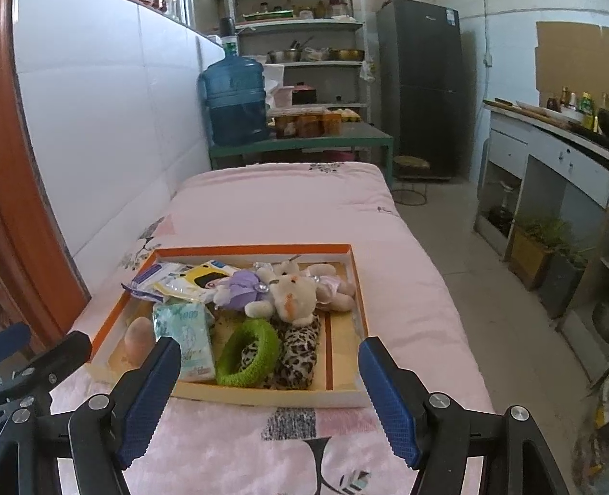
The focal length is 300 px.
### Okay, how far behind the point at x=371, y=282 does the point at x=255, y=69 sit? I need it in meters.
0.70

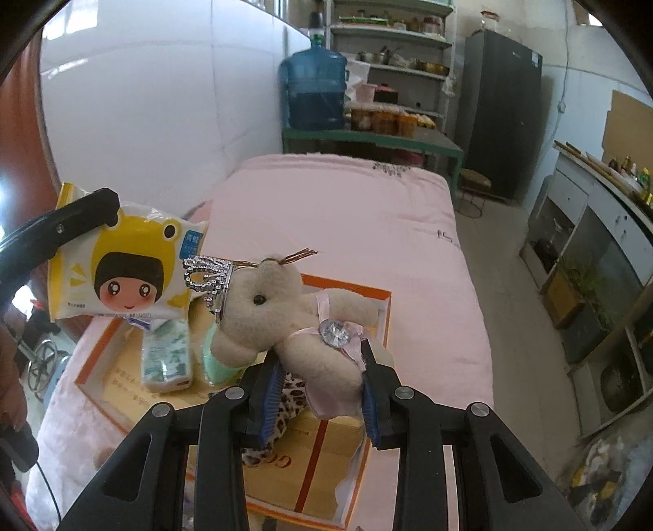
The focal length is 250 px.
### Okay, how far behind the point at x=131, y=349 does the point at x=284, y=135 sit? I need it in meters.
0.77

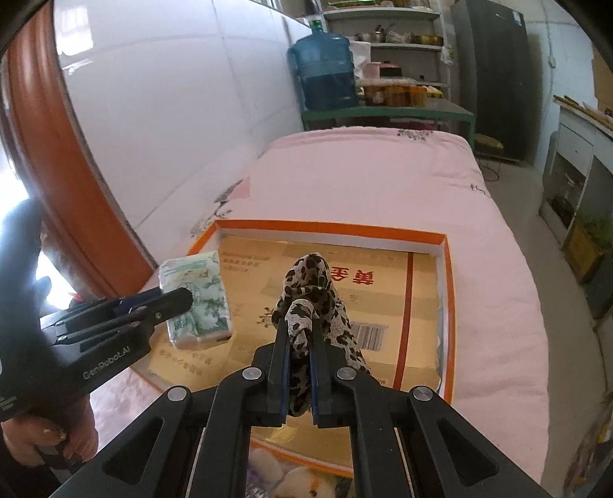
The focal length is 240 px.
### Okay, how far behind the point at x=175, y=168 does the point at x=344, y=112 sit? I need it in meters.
0.59

